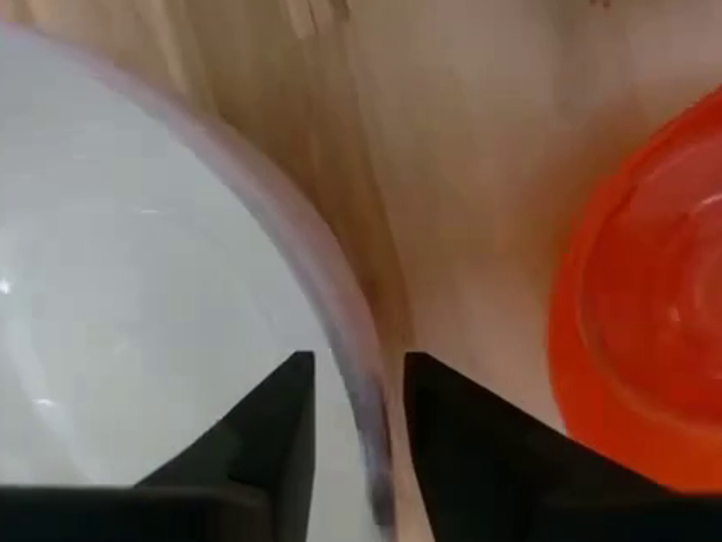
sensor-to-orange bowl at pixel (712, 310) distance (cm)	16.6
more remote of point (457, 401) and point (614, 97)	point (614, 97)
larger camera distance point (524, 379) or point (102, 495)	point (524, 379)
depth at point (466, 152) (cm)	16.8
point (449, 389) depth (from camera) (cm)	8.9
